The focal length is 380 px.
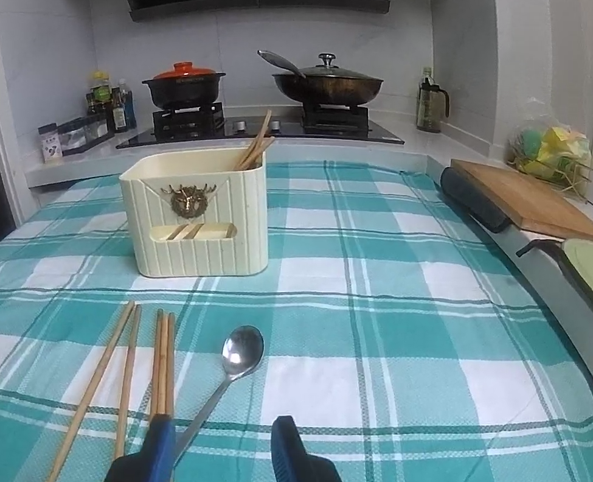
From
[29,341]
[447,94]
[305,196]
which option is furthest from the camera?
[447,94]

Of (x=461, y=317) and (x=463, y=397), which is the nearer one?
(x=463, y=397)

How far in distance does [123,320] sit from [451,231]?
1.633ft

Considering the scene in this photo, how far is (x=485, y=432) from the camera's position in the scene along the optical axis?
0.780 feet

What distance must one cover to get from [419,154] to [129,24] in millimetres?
1111

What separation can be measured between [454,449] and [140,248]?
373 mm

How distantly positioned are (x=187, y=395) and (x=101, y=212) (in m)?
0.485

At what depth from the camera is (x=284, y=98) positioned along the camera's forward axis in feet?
4.330

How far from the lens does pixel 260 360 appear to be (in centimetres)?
29.7

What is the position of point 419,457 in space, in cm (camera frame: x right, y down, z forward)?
(9.4, 14.3, 22.0)

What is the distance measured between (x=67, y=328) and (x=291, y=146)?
62.8 centimetres

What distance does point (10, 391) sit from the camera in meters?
0.239

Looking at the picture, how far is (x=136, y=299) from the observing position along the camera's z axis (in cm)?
37.6

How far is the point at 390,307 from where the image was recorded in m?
0.379

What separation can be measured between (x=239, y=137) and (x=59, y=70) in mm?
658

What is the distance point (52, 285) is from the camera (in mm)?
401

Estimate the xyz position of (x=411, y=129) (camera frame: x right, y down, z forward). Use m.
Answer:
(0.389, -0.380, 1.175)

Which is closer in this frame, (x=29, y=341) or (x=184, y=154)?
(x=29, y=341)

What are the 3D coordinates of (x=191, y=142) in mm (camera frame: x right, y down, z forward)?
(-248, -254, 886)

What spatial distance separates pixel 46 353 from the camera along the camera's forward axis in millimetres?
288

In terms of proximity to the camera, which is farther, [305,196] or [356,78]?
[356,78]

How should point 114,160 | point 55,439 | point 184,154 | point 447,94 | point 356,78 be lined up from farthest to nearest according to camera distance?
point 447,94 > point 356,78 > point 114,160 > point 184,154 > point 55,439

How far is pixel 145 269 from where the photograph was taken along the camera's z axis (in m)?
0.414
